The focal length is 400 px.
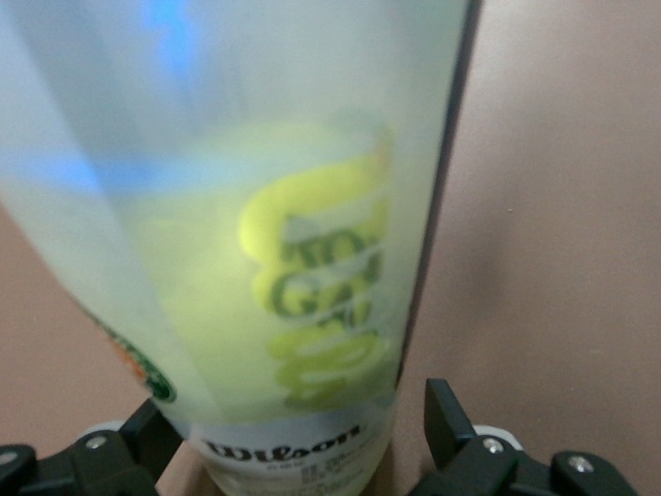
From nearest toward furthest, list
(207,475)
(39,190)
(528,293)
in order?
(39,190) < (207,475) < (528,293)

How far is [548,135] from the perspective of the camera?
1.103 ft

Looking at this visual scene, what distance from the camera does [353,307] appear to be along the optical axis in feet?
0.275

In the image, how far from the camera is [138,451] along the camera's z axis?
0.374 ft

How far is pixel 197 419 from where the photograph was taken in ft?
0.279

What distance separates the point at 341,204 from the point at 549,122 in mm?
352

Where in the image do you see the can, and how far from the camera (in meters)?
(257,238), 0.071 meters

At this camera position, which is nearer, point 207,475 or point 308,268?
point 308,268

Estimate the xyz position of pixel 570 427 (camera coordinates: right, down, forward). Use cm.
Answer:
(10.2, 7.5, 17.1)

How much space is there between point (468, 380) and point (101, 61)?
0.184m

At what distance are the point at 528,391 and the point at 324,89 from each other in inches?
6.71

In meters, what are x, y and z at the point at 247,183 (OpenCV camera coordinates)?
(-0.015, -0.012, 0.068)

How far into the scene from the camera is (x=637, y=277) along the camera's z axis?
0.229 metres

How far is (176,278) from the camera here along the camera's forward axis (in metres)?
0.069

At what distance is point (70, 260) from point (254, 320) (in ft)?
0.107

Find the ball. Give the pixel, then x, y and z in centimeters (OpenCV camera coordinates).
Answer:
(223, 257), at (-1.9, 0.1, 7.0)

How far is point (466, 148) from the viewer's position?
32.5 centimetres

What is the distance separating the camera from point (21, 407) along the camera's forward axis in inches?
7.12
